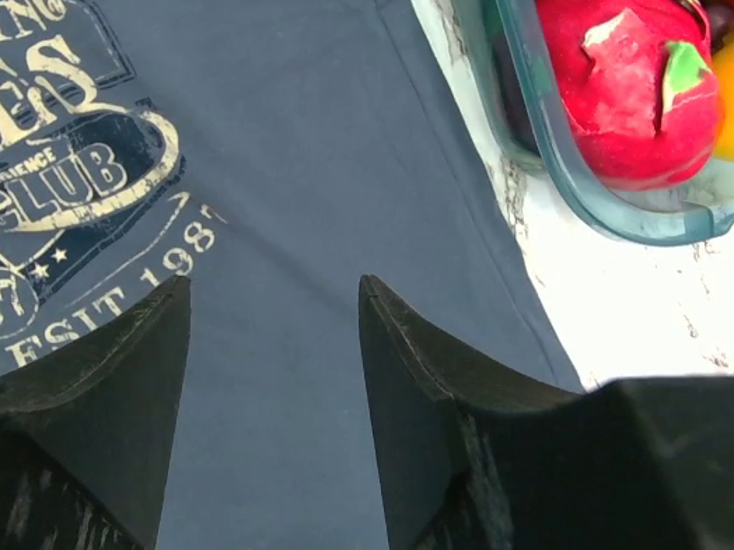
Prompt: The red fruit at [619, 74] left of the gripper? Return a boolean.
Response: False

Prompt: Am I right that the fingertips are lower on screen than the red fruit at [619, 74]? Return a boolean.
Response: True.

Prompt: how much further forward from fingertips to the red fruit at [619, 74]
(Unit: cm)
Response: Around 12.0 centimetres.

